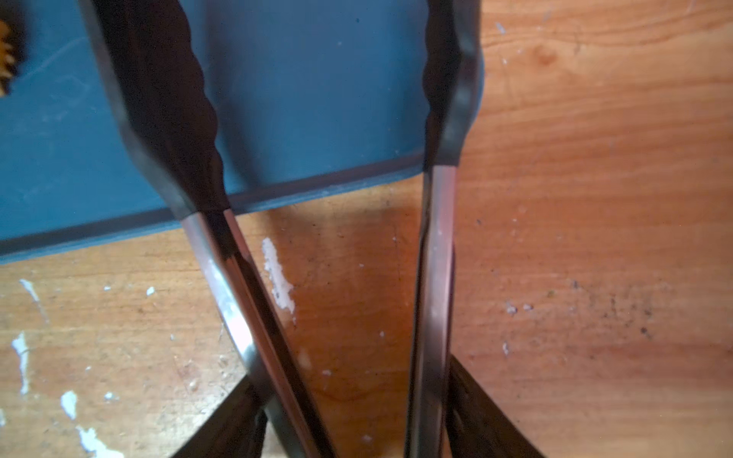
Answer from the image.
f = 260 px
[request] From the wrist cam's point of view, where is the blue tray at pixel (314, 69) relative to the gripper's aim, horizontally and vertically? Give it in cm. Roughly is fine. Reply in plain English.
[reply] The alignment correction needed for the blue tray in the gripper's own frame is 2 centimeters to the left and 9 centimeters up.
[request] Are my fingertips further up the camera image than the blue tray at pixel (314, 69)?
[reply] No.
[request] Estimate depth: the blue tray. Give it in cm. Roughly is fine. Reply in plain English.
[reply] Along the camera's viewing axis, the blue tray is 10 centimeters out.
